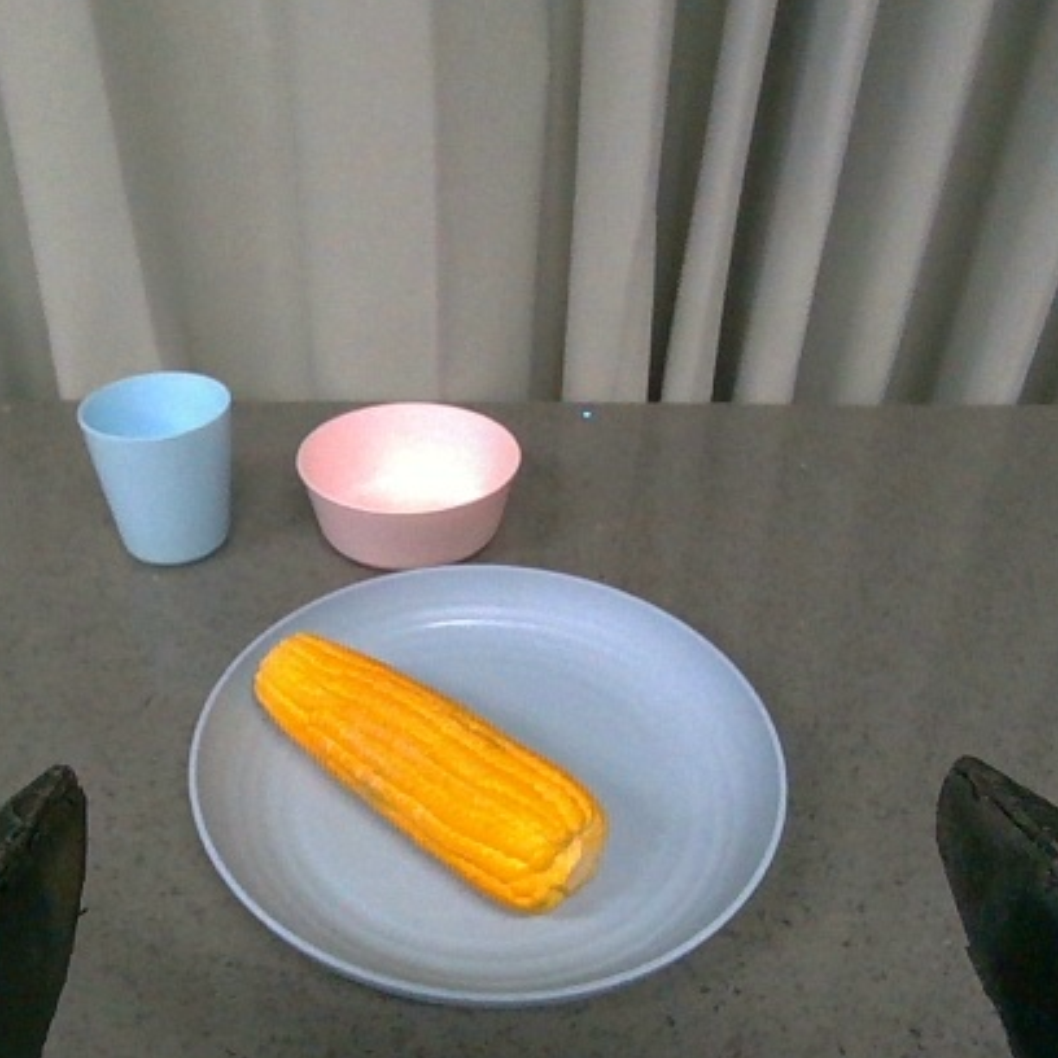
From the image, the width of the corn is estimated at 4.8 cm.
